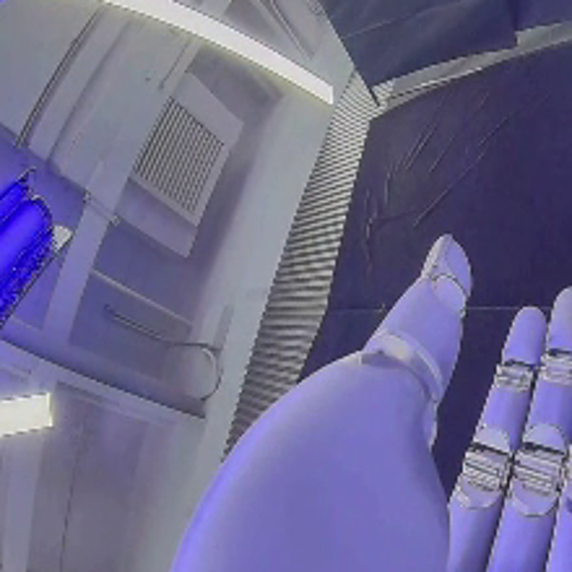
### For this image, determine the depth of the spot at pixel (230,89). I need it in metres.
About 2.529m from the camera.

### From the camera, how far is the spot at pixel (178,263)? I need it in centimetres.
240.2cm.

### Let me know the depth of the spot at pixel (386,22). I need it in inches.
Somewhere near 47.8in.

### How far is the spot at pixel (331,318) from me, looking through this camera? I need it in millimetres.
Maybe 1306mm.

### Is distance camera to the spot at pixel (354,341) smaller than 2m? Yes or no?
Yes

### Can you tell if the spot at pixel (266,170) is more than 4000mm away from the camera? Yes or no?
No

